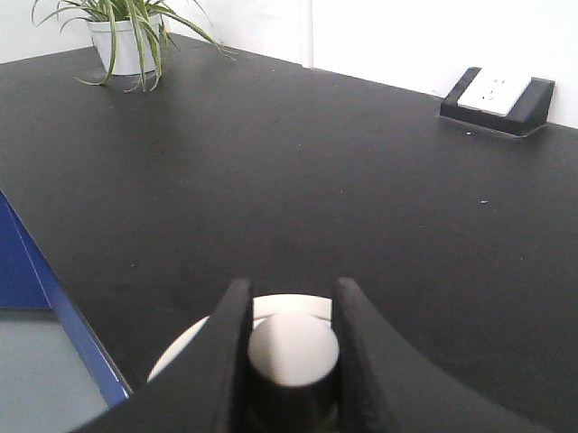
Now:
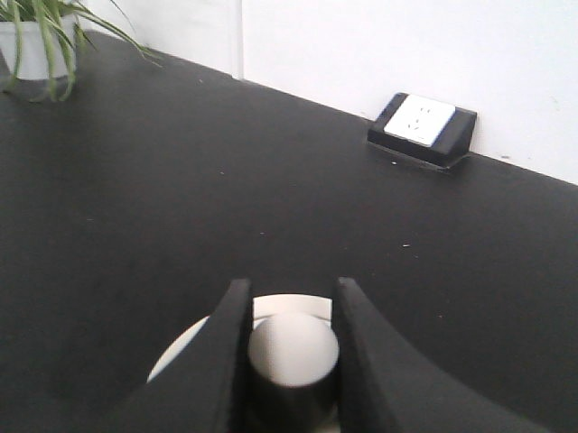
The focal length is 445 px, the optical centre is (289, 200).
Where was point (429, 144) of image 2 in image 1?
[504, 114]
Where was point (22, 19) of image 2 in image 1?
[115, 19]
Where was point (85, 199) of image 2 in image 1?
[179, 167]
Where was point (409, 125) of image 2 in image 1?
[483, 97]
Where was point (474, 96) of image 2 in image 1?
[552, 67]
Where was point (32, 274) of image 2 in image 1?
[141, 223]
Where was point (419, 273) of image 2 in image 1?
[497, 226]
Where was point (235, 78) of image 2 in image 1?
[305, 67]
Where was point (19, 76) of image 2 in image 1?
[113, 72]
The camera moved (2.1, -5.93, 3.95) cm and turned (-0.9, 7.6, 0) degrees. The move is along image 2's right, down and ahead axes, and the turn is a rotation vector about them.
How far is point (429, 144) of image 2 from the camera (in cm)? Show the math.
Same point in image 1: (504, 114)
Lens distortion: small
Corrected for the turn = (504, 114) rotated by (0.9, -7.6, 0) degrees = (436, 111)
Shift in y = 111 - 144 = -33 px
Pixels from centre = 111 - 200 = -89 px
Depth = (focal length * move down - pixels from centre * move ahead) / shift = (445 * (-5.93) - (-89) * 3.95) / (-33) = (-2638.85 - (-351.55)) / (-33) = -2287.3 / (-33) = 69.3 cm
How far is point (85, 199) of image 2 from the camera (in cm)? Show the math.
Same point in image 1: (179, 167)
Lens distortion: small
Corrected for the turn = (179, 167) rotated by (0.9, -7.6, 0) degrees = (114, 158)
Shift in y = 158 - 199 = -41 px
Pixels from centre = 158 - 200 = -42 px
Depth = (focal length * move down - pixels from centre * move ahead) / shift = (445 * (-5.93) - (-42) * 3.95) / (-41) = (-2638.85 - (-165.9)) / (-41) = -2472.95 / (-41) = 60.3 cm
